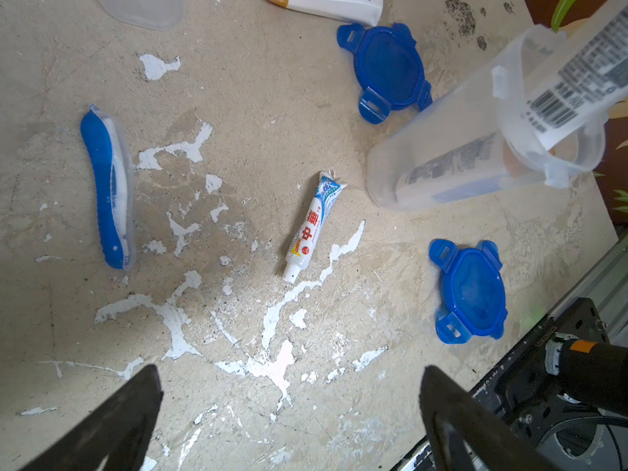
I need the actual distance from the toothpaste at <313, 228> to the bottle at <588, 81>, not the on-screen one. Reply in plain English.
The 3D distance between the toothpaste at <313, 228> and the bottle at <588, 81> comes to 16.6 centimeters.
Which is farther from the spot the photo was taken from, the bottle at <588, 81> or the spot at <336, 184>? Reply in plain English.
As for the bottle at <588, 81> and the spot at <336, 184>, the farther away is the spot at <336, 184>.
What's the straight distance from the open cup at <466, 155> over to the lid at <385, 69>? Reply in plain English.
In the real scene, the open cup at <466, 155> and the lid at <385, 69> are separated by 16.7 centimeters, point to point.
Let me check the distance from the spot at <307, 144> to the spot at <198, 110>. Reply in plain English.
The distance from the spot at <307, 144> to the spot at <198, 110> is 9.9 centimeters.
